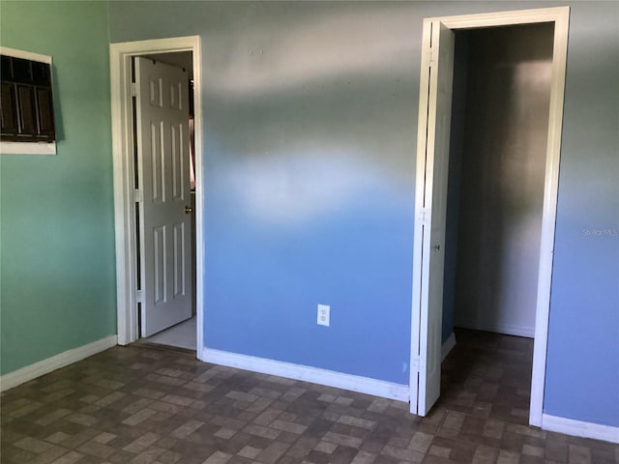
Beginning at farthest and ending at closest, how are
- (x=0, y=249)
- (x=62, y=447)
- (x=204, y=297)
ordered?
(x=204, y=297) → (x=0, y=249) → (x=62, y=447)

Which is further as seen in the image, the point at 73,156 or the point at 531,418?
the point at 73,156

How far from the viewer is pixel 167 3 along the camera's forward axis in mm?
3363

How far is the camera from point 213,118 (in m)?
3.34

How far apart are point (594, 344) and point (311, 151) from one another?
177cm

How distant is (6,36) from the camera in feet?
9.58

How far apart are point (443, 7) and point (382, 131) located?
2.26 ft

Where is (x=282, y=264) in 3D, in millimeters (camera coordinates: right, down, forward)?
(-163, 198, 3266)

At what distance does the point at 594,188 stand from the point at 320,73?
1.54 metres

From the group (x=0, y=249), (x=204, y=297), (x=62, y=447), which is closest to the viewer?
(x=62, y=447)

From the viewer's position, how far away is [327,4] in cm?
297

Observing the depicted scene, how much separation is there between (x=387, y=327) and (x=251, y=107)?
5.03 feet

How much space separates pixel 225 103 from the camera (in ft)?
10.8

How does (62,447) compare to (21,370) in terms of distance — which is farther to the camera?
(21,370)

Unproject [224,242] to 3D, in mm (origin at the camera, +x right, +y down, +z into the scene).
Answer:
(-542, 65, 3416)

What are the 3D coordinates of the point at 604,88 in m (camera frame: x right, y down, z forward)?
(1.34, -0.65, 2.43)

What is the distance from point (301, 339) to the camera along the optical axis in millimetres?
3270

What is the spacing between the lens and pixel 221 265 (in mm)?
3449

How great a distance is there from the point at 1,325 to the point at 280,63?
2.19 m

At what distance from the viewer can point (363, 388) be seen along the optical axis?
10.2 ft

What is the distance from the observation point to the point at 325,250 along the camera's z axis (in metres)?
3.13

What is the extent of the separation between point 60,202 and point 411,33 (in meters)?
2.32

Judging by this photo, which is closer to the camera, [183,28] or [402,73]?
[402,73]
